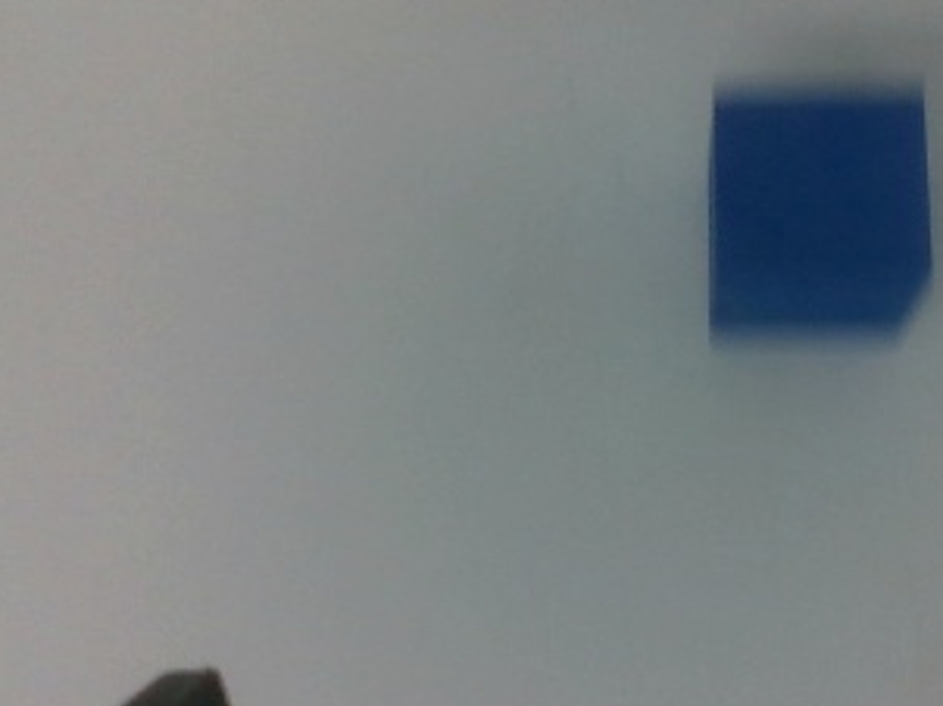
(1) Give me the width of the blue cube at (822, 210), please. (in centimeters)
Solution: The blue cube at (822, 210) is approximately 4.7 centimetres in width.
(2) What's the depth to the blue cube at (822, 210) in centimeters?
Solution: The camera is separated from the blue cube at (822, 210) by 30.4 centimetres.
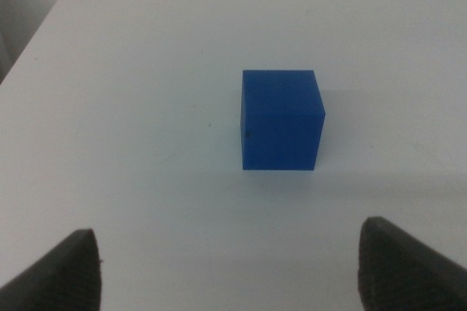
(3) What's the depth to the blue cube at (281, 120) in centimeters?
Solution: The camera is separated from the blue cube at (281, 120) by 25.9 centimetres.
